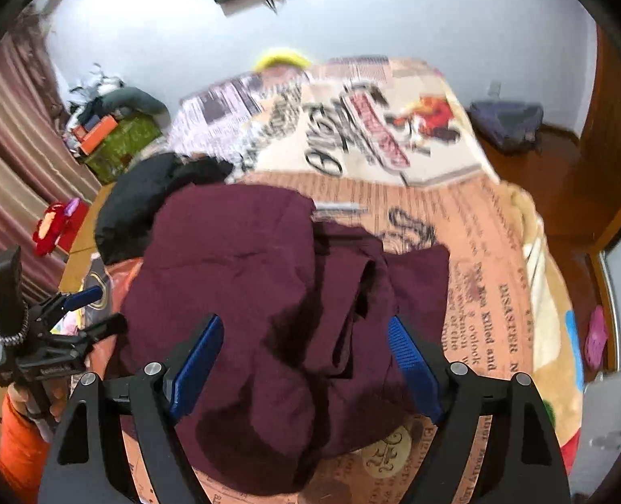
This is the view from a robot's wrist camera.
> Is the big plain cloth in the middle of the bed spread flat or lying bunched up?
It is lying bunched up with loose folds.
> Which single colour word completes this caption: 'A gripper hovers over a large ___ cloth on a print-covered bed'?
Maroon
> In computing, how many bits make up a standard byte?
Eight bits
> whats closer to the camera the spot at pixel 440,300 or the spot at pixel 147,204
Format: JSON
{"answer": "spot at pixel 440,300"}
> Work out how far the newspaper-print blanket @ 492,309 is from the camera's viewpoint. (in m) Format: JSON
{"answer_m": 0.166}
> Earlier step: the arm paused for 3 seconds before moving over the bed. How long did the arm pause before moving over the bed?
3 seconds
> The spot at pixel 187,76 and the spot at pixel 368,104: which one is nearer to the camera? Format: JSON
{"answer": "spot at pixel 368,104"}
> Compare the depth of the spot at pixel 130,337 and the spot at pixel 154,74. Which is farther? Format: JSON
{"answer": "spot at pixel 154,74"}
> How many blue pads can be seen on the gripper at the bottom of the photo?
Two pads
